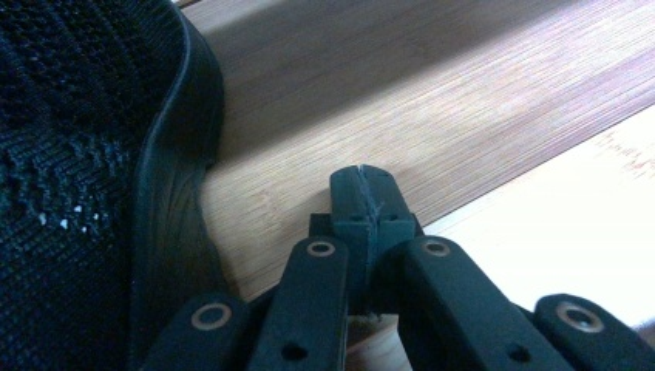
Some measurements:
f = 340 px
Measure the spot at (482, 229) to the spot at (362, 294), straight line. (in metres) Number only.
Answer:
0.050
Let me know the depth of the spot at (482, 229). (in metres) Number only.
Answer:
0.107
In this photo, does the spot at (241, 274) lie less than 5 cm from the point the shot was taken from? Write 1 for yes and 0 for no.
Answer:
0
